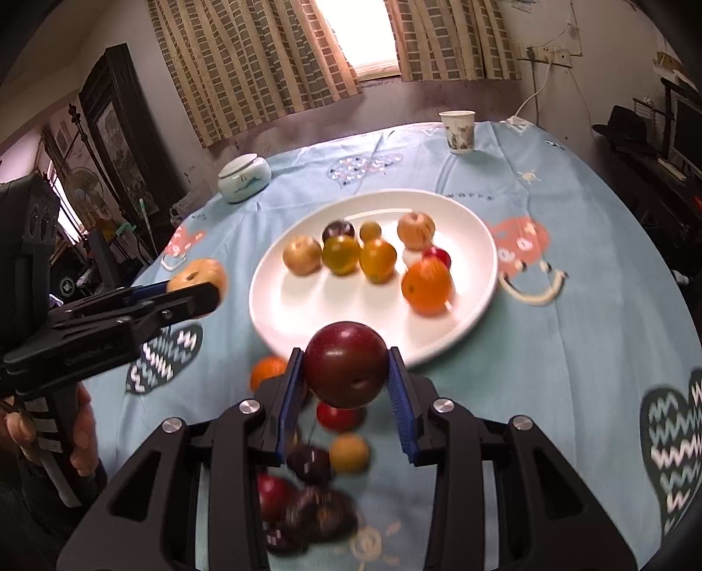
At which pixel can you see a dark red plum, and how far away, in m? Answer NOT_FOUND if you can't see it.
(345, 370), 0.103 metres
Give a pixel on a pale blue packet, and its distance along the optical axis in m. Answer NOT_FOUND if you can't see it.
NOT_FOUND
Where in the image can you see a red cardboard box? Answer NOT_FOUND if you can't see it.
NOT_FOUND
Estimate how far pixel (370, 509) lies from pixel (347, 171) in the physical scene.
about 0.553 metres
